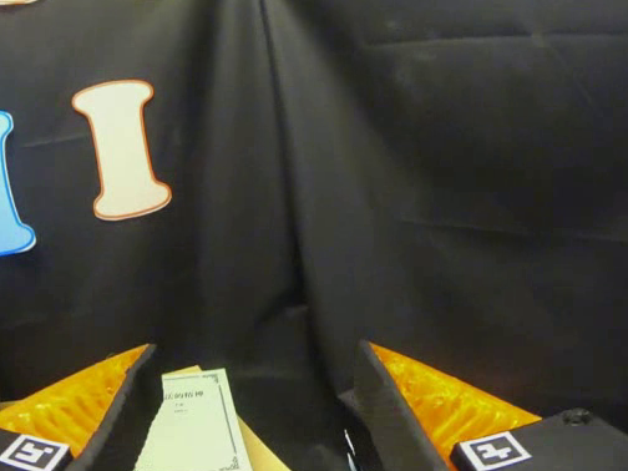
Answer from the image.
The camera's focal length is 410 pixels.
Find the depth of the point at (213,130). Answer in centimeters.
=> approximately 77.6 cm
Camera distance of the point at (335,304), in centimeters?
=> approximately 78.1 cm
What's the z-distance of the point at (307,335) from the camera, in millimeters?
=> approximately 885 mm
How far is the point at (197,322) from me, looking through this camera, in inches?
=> approximately 33.8 in
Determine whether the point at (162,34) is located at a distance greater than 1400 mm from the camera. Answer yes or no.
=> no
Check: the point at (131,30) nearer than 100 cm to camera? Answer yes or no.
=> yes
